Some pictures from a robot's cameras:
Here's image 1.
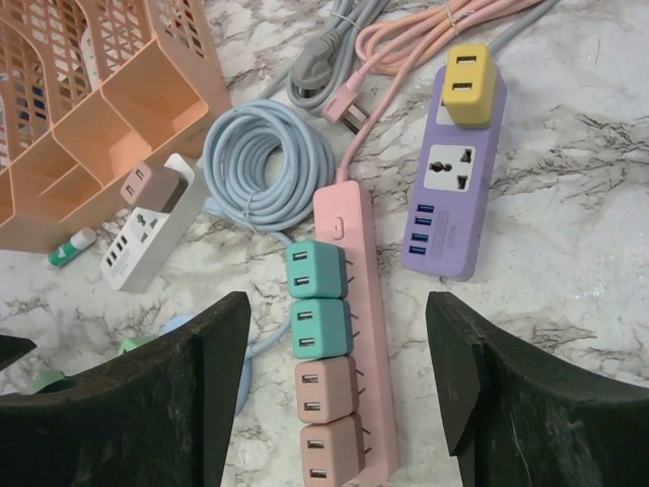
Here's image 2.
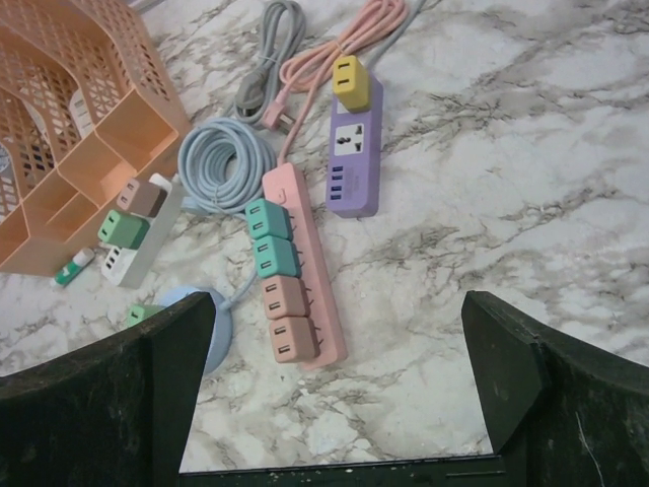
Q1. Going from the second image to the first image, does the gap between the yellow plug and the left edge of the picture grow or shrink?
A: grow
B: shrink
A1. A

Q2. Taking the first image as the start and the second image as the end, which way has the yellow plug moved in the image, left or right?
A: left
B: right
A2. A

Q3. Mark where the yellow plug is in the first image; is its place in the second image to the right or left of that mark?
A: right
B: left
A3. B

